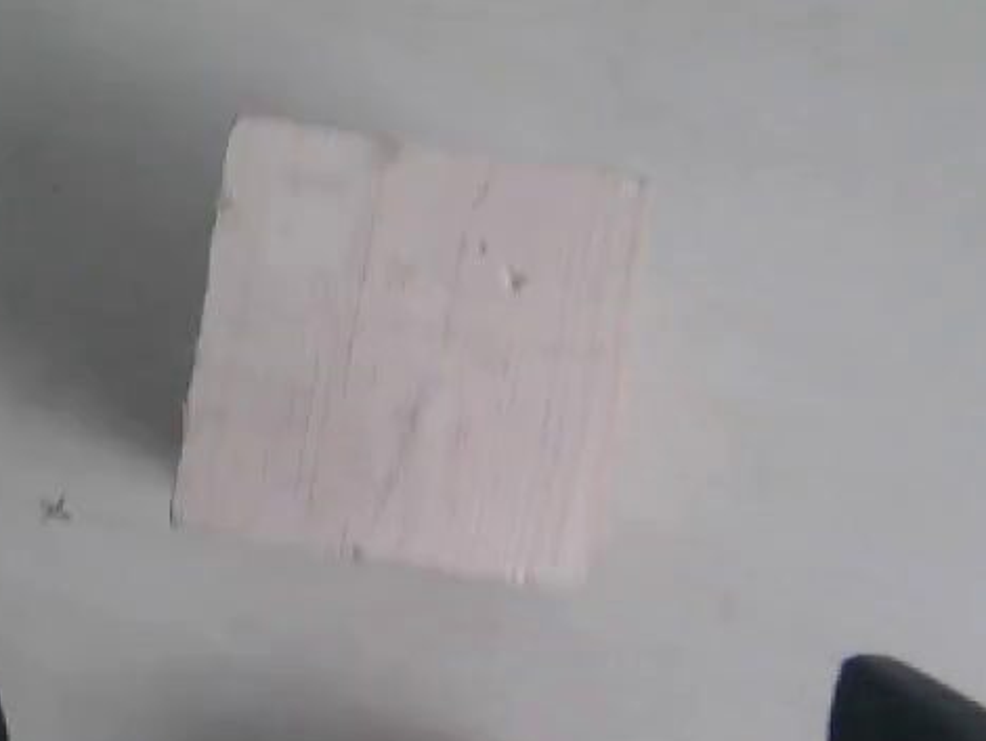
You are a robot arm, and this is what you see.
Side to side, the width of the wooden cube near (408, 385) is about 7.6 cm.
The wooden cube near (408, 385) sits 18.4 cm from the camera.
